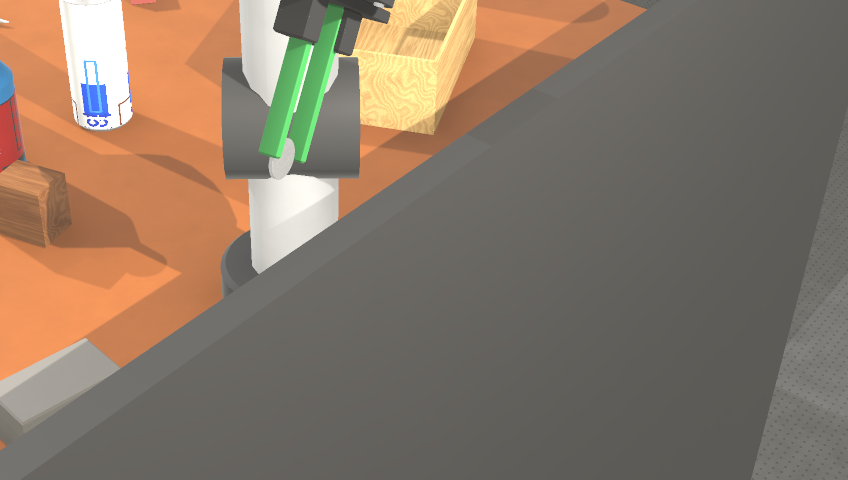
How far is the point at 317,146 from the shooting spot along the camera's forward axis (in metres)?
0.920

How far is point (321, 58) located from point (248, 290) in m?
0.125

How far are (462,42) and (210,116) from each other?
26.3 cm

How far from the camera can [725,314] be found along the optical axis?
133.0 cm

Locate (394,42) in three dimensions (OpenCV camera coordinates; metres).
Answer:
(-0.031, -0.205, 1.391)

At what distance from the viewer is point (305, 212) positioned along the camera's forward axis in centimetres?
96.5

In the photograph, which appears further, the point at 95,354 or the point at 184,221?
the point at 184,221

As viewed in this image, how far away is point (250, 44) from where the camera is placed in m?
0.890

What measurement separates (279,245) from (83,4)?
328mm

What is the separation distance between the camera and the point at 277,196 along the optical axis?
95.6cm

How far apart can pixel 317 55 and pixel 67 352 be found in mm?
393

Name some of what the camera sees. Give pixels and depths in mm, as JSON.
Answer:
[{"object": "coin", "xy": [282, 162], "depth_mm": 614}]

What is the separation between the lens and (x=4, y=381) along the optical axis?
2.933 ft

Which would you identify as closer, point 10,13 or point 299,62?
point 299,62

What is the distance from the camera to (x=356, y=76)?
92.4 cm

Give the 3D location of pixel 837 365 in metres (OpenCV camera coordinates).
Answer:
(0.718, 0.218, 2.325)

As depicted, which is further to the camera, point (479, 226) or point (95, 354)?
point (95, 354)

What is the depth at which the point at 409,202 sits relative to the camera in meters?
0.734
